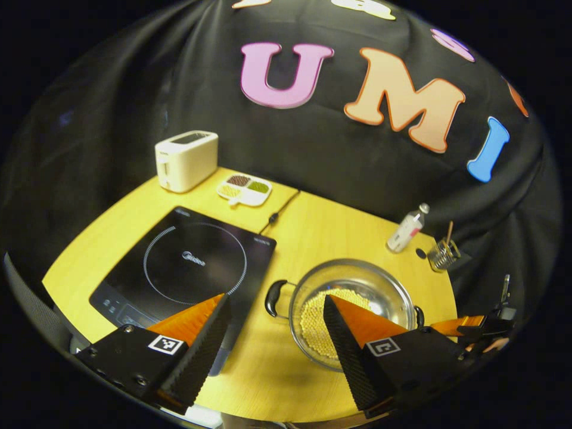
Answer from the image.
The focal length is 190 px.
the yellow table near (x=308, y=238) to the induction cooktop near (x=190, y=263) straight line: 299 mm
the yellow table near (x=308, y=238) distance from lens: 490 mm
farther target (point (x=233, y=273), point (x=361, y=317)): point (x=233, y=273)
deeper of point (x=338, y=90) and the induction cooktop near (x=190, y=263): point (x=338, y=90)
camera range to point (x=253, y=347): 238 mm
